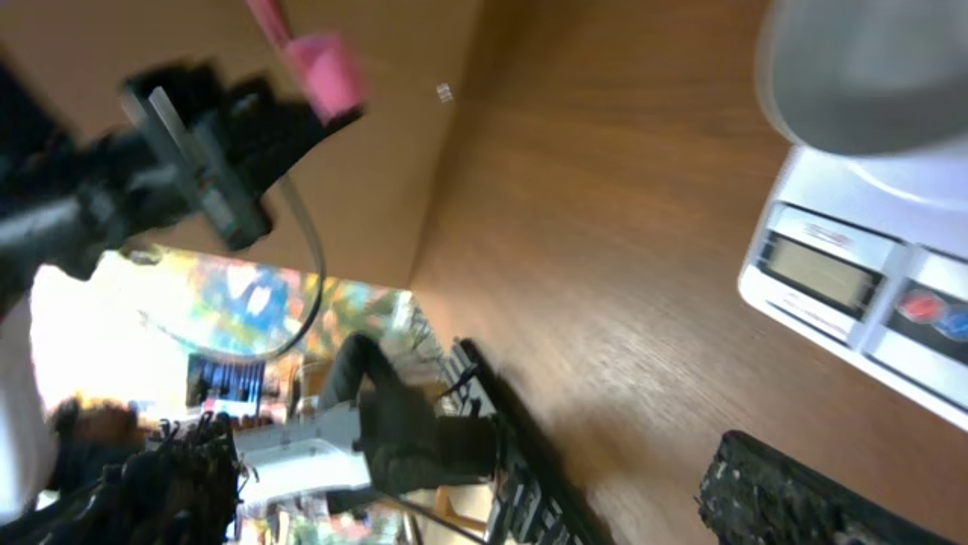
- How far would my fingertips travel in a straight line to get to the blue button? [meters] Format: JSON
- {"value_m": 0.222}
